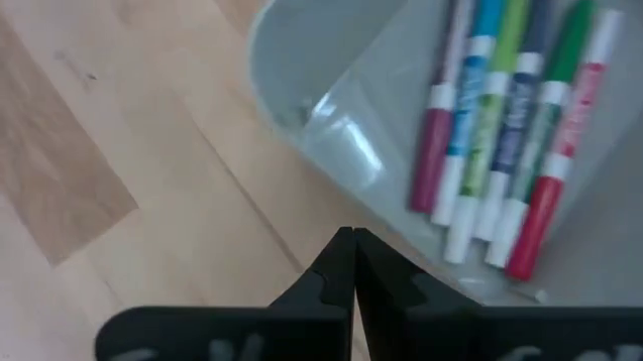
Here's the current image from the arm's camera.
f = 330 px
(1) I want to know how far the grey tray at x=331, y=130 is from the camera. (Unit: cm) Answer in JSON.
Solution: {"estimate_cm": 15.4}
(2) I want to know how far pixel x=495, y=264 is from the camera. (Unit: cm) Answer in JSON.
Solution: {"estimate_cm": 14.6}
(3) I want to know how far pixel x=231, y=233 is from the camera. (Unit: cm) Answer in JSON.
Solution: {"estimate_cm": 14.9}
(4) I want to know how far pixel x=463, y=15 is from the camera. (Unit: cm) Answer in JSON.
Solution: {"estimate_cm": 15.5}
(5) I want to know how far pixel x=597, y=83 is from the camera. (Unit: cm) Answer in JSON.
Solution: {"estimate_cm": 15.4}
